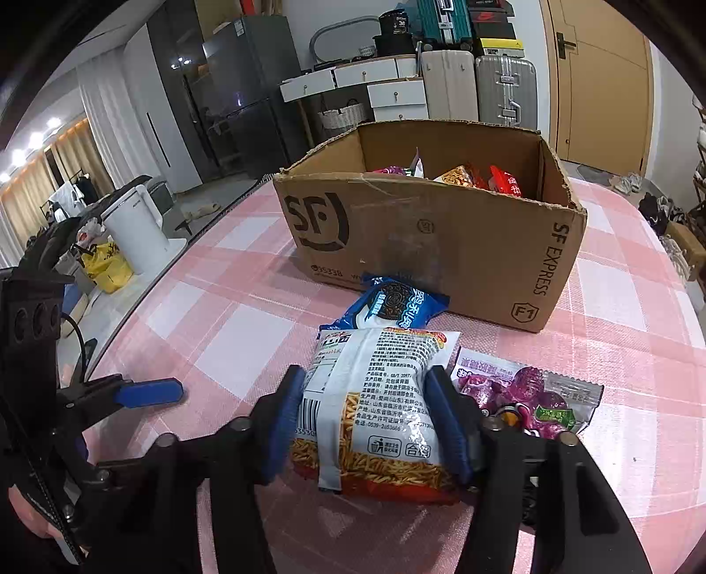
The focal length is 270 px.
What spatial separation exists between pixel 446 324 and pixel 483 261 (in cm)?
6.4

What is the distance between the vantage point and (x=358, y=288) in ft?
0.787

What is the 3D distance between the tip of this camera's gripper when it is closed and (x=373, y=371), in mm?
21

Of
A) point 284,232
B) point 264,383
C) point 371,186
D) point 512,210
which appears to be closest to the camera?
point 512,210

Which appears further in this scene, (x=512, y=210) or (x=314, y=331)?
(x=314, y=331)

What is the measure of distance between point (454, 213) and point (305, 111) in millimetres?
2377

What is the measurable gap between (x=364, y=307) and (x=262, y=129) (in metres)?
2.540

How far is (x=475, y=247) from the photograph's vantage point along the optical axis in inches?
6.01

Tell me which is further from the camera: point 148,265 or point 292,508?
point 148,265

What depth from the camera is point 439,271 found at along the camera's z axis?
0.181m

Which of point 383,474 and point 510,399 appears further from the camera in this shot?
point 510,399

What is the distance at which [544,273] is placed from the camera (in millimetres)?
140

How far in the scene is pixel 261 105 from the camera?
1741 mm

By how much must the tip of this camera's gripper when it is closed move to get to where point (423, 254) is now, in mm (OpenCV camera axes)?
(37, -71, 47)

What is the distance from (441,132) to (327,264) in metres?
0.192

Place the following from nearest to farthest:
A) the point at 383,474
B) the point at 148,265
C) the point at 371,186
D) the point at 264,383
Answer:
the point at 383,474
the point at 371,186
the point at 264,383
the point at 148,265

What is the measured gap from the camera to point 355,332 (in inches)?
5.32

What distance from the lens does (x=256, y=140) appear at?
2.048 m

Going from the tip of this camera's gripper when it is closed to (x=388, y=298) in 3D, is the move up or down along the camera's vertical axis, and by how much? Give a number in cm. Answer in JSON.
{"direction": "up", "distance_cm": 4.2}

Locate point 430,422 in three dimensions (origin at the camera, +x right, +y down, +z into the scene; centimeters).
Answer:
(2.4, 4.3, 9.2)

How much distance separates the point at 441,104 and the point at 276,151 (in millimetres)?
1488

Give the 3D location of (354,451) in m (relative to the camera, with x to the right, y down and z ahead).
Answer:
(-0.004, 0.055, 0.092)

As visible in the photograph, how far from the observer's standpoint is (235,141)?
7.005ft

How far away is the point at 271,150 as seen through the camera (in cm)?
209.7

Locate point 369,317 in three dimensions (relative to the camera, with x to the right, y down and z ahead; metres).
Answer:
(0.003, 0.007, 0.181)

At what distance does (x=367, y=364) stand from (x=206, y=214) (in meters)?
2.538

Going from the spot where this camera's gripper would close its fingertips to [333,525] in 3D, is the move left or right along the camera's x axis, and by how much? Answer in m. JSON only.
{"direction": "left", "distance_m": 0.021}
